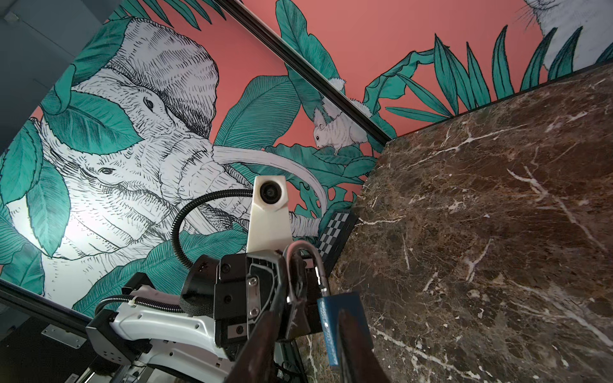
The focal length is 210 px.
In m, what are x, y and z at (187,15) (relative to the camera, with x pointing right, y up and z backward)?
(-0.371, 0.547, -0.682)

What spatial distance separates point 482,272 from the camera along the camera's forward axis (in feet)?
1.019

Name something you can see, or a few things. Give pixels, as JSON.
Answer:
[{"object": "blue padlock", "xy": [333, 326]}]

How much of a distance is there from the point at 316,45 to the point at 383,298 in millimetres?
702

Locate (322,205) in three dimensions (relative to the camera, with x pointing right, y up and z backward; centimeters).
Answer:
(7.1, -2.6, -81.8)

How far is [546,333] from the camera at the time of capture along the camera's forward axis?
0.227 meters

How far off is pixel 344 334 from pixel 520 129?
504 mm

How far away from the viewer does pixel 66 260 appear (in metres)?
0.626

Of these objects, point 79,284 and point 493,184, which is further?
point 79,284

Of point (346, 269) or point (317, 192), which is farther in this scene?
point (317, 192)

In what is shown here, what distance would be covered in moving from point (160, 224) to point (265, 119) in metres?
0.472

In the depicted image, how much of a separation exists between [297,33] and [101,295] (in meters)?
0.973

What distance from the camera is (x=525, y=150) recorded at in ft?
1.152

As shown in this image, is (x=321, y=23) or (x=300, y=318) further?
(x=321, y=23)

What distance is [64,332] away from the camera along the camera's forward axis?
688mm

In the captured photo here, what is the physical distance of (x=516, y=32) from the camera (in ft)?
1.250

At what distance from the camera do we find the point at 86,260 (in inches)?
25.12

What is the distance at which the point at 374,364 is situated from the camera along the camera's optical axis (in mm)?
62
